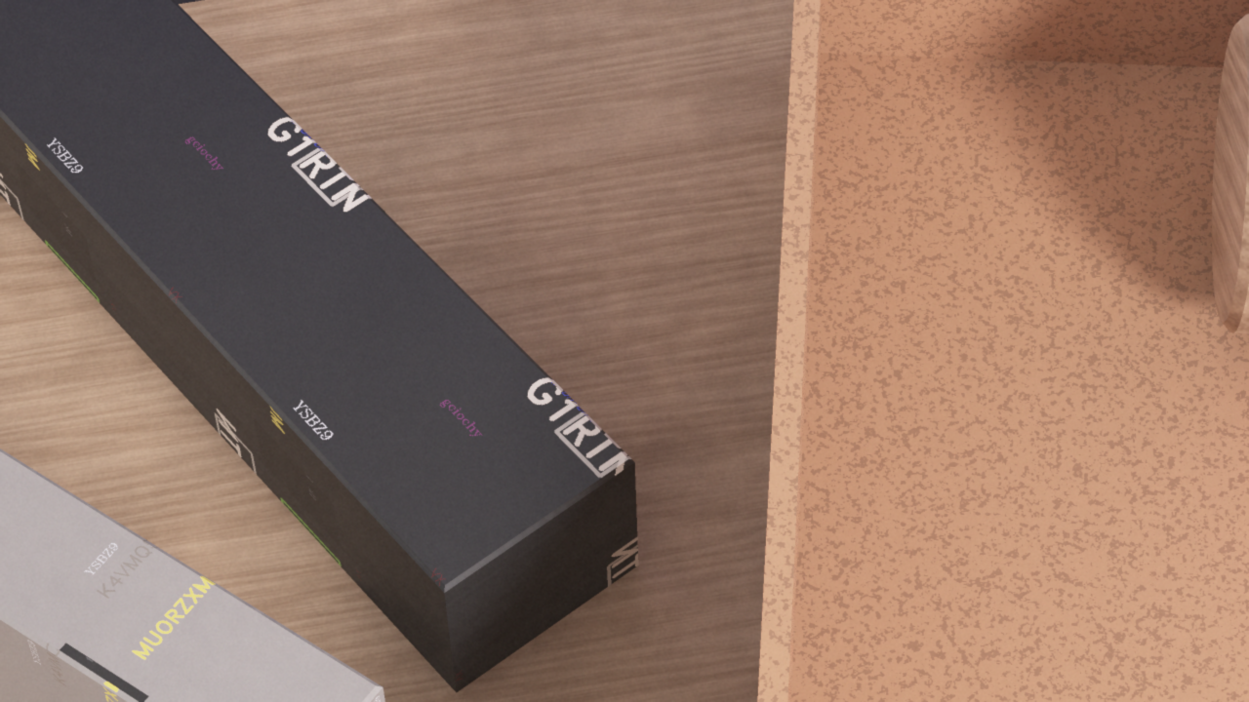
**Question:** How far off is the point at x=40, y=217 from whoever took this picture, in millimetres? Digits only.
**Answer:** 709

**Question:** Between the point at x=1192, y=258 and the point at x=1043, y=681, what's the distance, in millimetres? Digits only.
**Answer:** 105

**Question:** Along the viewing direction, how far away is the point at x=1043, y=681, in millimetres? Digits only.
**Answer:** 648

